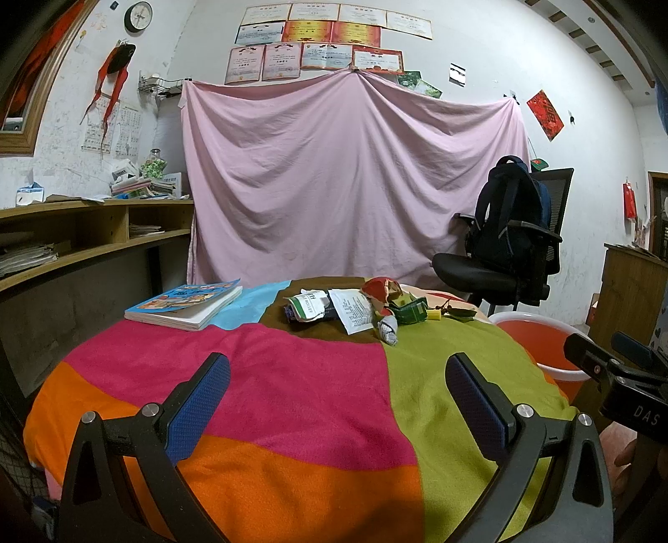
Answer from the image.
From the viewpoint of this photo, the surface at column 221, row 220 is 107.8cm away.
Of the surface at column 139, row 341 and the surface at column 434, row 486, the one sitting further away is the surface at column 139, row 341.
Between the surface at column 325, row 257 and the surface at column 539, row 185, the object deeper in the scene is the surface at column 325, row 257.
